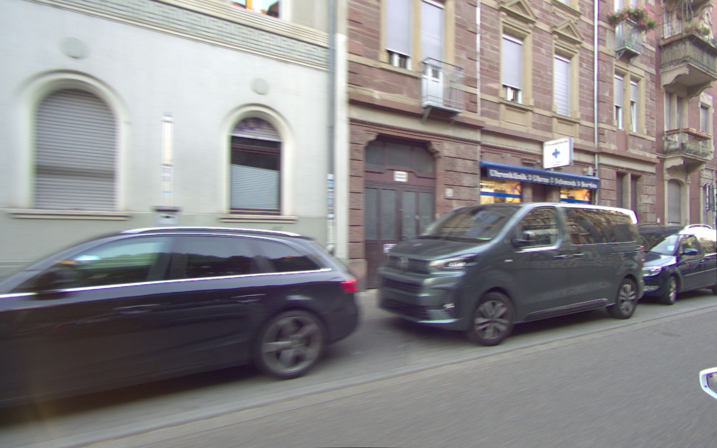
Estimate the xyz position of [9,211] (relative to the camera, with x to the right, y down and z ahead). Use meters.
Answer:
(-5.17, -0.22, 5.41)

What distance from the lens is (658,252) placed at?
7.84 m

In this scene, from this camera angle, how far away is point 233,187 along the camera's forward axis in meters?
7.40

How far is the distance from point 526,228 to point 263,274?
445cm

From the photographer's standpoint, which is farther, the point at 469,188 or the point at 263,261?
the point at 469,188

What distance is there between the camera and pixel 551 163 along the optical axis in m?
11.2

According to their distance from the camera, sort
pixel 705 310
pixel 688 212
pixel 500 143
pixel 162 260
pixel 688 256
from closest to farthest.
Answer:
1. pixel 162 260
2. pixel 705 310
3. pixel 688 256
4. pixel 500 143
5. pixel 688 212

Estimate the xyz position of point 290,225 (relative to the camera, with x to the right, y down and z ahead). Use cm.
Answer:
(-146, -2, 756)

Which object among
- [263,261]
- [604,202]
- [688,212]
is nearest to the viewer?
[263,261]

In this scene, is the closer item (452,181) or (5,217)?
(5,217)

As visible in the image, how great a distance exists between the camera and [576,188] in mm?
13253

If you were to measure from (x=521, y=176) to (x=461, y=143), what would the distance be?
255 cm

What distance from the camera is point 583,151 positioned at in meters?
12.8

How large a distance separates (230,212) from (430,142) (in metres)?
5.18

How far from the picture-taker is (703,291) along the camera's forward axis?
348 inches

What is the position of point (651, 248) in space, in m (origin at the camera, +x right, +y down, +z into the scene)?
(6.35, 0.45, 8.05)

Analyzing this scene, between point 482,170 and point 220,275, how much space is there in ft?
28.4

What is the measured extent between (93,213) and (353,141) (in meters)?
4.97

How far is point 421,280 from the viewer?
4.57 metres

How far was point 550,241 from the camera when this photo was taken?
17.6ft

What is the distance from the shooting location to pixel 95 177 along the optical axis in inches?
242

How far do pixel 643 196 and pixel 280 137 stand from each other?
14.7 m

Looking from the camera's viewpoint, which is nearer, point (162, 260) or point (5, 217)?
point (162, 260)
